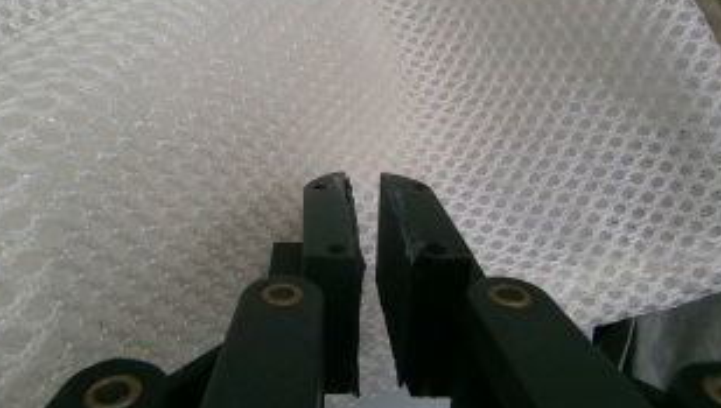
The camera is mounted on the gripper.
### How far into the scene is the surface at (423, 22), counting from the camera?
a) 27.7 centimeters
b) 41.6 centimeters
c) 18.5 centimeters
c) 18.5 centimeters

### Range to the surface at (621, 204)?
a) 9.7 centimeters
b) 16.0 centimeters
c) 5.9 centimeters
b) 16.0 centimeters

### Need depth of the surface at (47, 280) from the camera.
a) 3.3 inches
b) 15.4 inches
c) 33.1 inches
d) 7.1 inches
a) 3.3 inches

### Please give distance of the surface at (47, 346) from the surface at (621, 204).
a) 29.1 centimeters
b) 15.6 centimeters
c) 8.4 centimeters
b) 15.6 centimeters

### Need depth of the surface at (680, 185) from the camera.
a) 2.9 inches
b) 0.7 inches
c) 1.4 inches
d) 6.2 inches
d) 6.2 inches

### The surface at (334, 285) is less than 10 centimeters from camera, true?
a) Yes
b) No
a) Yes

